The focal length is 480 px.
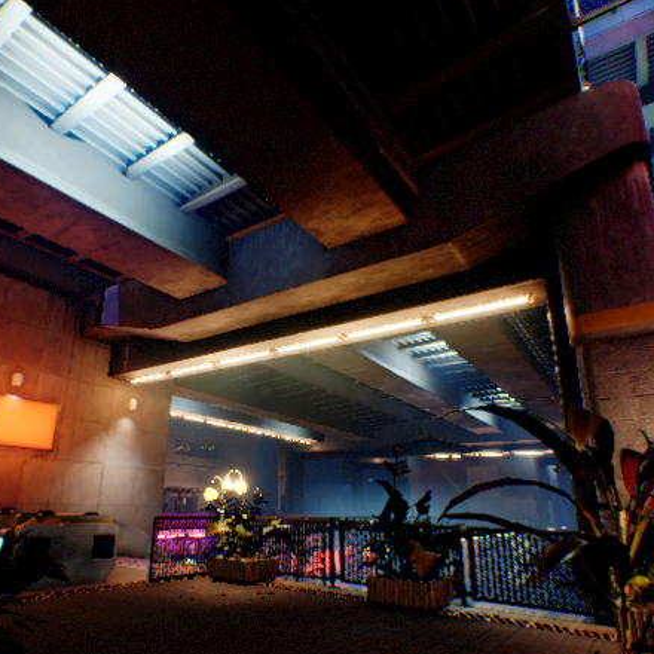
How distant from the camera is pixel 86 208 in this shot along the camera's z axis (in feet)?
33.5

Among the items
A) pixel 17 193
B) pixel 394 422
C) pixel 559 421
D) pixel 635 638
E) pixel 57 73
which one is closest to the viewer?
pixel 635 638

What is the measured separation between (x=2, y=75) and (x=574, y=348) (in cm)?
1194

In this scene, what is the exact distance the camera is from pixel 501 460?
158 ft

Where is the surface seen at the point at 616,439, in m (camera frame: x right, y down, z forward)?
(4.72, 1.90, 8.32)

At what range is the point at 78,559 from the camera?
26.3ft

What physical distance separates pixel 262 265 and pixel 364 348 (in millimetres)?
8680

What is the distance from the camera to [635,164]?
9.57 metres

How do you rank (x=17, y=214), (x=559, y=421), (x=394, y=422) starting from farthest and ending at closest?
(x=394, y=422) > (x=559, y=421) > (x=17, y=214)

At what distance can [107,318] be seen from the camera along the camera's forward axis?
16.5 meters

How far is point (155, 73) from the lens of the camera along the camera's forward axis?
722 cm

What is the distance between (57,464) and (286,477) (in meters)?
35.7

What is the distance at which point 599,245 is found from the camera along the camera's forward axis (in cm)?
934

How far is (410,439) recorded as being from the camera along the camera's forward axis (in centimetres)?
4326

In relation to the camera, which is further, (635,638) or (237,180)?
(237,180)

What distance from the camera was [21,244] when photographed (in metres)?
16.2

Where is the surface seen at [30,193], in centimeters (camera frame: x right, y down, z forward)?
(-627, -279, 966)

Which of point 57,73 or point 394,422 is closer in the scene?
point 57,73

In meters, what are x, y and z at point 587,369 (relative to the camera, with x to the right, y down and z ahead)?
(4.52, 0.79, 8.88)

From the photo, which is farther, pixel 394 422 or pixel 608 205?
pixel 394 422

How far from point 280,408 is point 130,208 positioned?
23674 mm

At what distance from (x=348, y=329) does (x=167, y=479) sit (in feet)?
141

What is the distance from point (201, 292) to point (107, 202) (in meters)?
4.25
